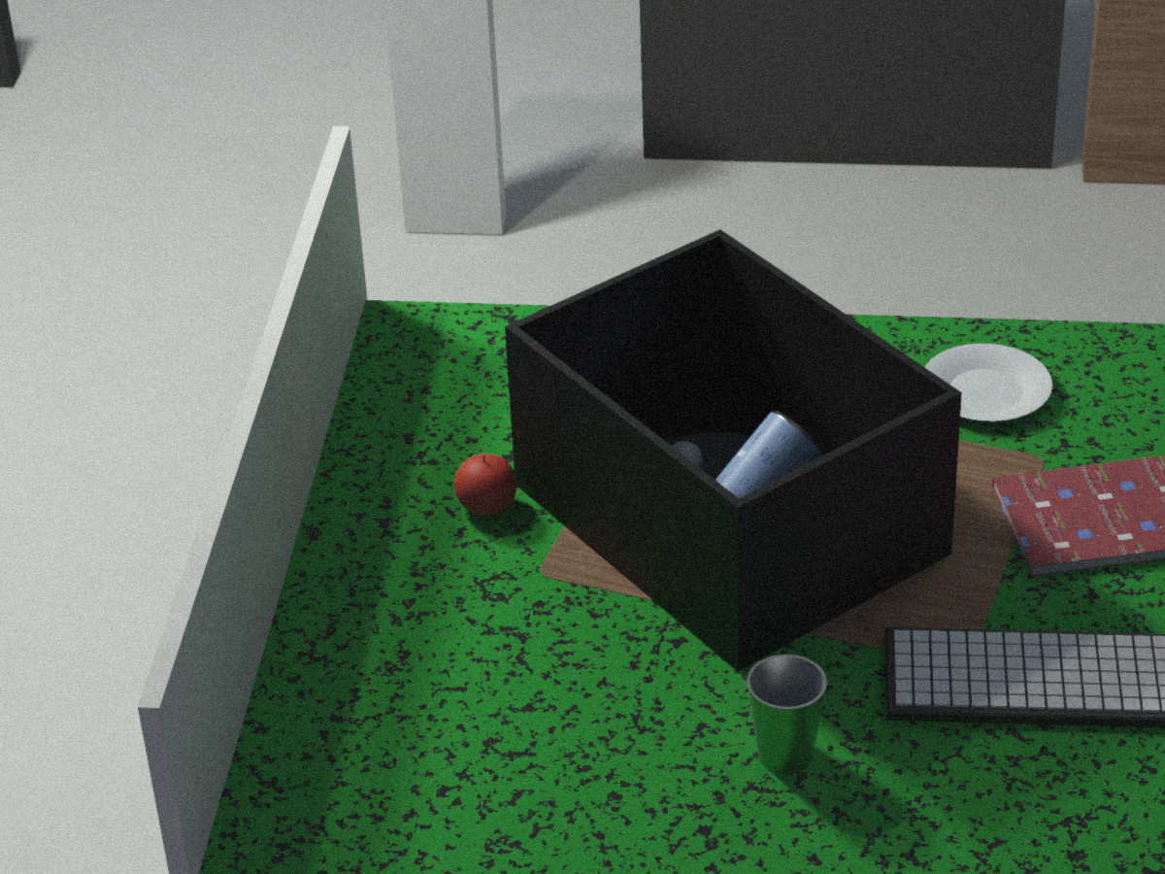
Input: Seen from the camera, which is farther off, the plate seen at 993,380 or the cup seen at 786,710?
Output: The plate, by depth.
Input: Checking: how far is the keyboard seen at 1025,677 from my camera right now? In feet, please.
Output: Around 9.0 ft.
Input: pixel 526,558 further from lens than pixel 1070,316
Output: No.
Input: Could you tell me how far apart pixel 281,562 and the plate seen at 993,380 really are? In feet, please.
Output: Looks like 2.9 ft.
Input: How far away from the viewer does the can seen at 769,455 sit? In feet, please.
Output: Around 9.6 ft.
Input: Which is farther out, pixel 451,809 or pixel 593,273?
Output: Pixel 593,273, I'd say.
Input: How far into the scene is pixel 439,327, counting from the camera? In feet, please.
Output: Looks like 10.8 ft.
